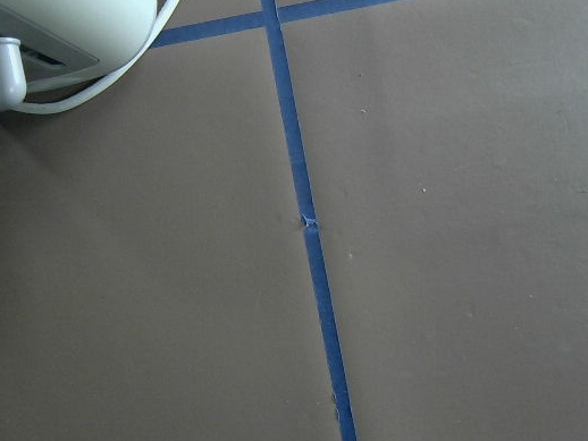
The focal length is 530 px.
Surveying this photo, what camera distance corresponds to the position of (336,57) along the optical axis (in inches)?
13.22

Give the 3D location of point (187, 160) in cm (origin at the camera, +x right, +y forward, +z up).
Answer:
(-6.9, 34.4, 3.9)

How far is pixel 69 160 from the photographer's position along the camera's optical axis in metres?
0.35

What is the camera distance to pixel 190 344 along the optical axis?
353 mm

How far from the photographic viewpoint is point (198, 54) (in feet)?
1.11

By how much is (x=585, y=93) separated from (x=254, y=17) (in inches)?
8.49

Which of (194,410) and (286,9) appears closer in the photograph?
(286,9)

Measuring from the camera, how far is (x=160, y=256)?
1.146ft

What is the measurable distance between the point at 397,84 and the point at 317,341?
176 millimetres

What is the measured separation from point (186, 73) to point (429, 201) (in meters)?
0.18

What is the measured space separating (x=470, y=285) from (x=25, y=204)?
0.974 feet

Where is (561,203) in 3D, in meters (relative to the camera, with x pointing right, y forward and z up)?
(0.172, 0.339, 0.011)

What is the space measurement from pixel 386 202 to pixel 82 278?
0.21 meters

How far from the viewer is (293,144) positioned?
0.34 metres

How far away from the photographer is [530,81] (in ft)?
1.09

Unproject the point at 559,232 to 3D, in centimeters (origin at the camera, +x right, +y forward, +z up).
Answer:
(17.2, 34.1, -0.8)

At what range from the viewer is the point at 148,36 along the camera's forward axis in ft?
1.02

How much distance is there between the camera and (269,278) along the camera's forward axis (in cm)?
34.8

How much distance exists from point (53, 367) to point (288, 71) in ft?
0.82
